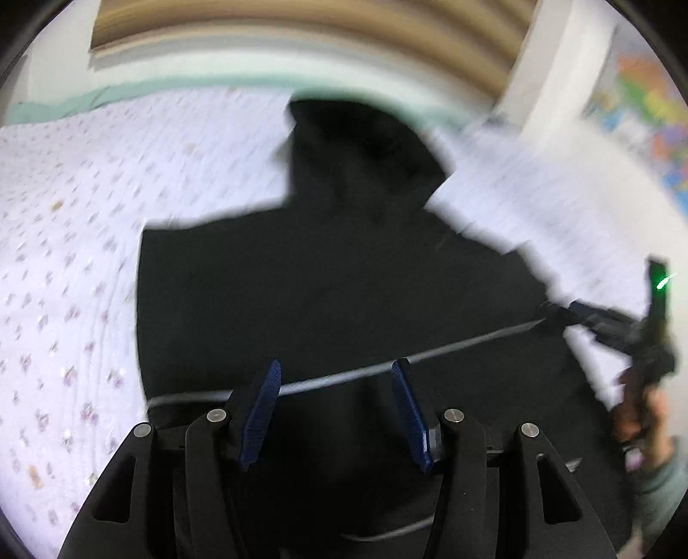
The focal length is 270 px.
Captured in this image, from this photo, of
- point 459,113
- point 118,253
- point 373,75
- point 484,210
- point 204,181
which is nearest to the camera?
point 118,253

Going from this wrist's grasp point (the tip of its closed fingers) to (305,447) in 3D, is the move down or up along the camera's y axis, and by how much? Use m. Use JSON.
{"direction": "down", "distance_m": 0.056}

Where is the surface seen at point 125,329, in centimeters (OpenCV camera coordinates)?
(-16.1, 2.6, 15.2)

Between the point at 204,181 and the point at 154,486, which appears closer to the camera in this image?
the point at 154,486

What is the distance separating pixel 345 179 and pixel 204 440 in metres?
0.30

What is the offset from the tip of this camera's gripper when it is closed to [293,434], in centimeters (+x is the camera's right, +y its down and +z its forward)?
(-2.8, 4.8, 1.1)

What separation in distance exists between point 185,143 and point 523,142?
971 millimetres

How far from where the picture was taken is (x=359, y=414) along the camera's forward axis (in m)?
0.16

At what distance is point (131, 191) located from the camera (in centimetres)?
22.2

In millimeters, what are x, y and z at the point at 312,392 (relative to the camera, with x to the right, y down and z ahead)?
(-18, 63, 163)

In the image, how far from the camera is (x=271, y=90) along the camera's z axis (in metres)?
0.47

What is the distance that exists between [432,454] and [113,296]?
23.6 centimetres

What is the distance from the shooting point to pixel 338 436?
0.479 ft

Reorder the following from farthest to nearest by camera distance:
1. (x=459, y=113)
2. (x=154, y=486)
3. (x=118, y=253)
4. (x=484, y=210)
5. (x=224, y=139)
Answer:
1. (x=459, y=113)
2. (x=484, y=210)
3. (x=224, y=139)
4. (x=118, y=253)
5. (x=154, y=486)

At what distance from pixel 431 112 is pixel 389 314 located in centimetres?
88.2

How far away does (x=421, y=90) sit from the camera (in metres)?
0.66

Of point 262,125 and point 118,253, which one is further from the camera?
point 262,125

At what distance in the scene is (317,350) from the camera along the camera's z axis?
0.18m

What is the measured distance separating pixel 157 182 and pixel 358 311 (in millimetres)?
276

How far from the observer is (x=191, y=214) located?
234mm

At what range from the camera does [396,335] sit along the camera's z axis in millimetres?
195

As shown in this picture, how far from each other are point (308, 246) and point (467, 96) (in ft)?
3.13

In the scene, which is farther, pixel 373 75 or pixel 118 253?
pixel 373 75

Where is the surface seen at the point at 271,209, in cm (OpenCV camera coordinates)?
(-7.0, -8.7, 25.7)

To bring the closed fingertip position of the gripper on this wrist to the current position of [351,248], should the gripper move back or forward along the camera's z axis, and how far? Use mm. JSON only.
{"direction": "forward", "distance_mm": 110}

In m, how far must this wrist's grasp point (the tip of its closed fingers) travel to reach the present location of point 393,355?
0.07

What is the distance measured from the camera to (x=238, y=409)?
78 millimetres
